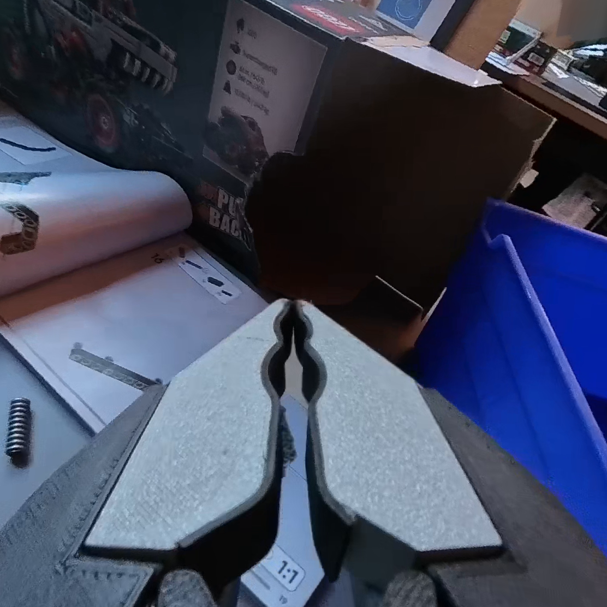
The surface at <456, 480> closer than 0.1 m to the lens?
Yes
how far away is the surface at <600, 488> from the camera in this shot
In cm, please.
Approx. 12.0 cm
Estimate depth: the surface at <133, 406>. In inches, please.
Approx. 3.5 in
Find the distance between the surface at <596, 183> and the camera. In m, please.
Approx. 3.271 m
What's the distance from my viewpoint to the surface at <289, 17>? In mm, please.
Approx. 205 mm
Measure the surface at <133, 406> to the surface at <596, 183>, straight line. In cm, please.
Approx. 391.1 cm
